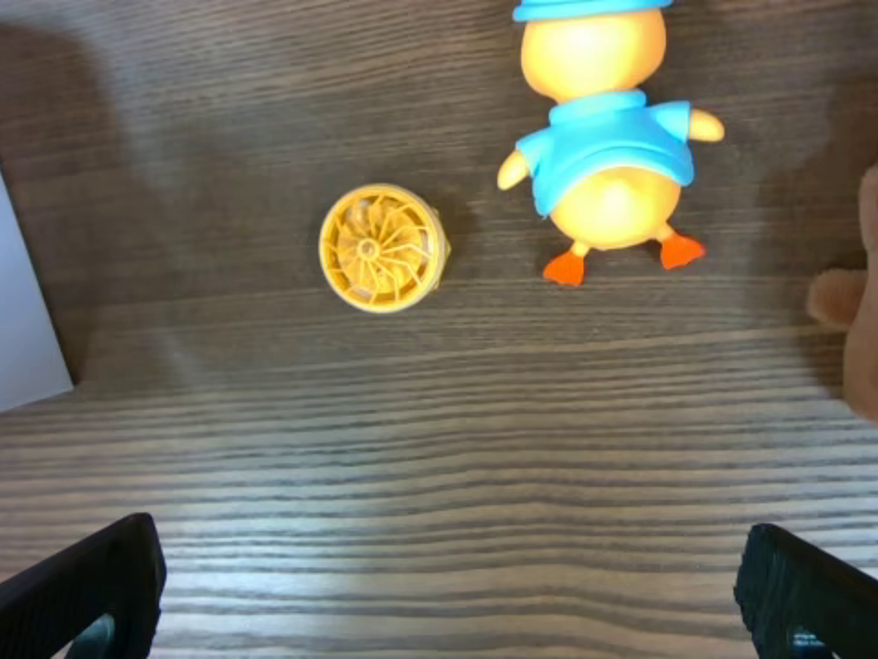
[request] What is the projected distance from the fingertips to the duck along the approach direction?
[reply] 0.128 m.
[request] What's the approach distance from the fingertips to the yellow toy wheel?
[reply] 0.159 m.
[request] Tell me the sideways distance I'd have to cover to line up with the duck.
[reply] Right 0.047 m.
